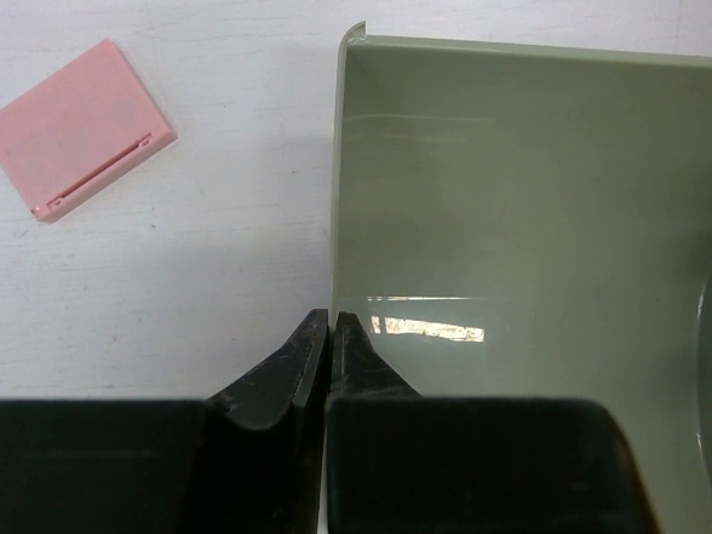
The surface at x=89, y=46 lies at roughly nine inches from the camera.
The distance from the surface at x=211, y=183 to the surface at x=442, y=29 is five inches.
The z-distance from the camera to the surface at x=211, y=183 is nine inches.
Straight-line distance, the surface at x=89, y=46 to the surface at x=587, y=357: eleven inches.
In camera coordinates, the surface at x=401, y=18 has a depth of nine inches.
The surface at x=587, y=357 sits nine inches from the camera.
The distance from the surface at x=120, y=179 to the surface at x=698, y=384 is eleven inches.
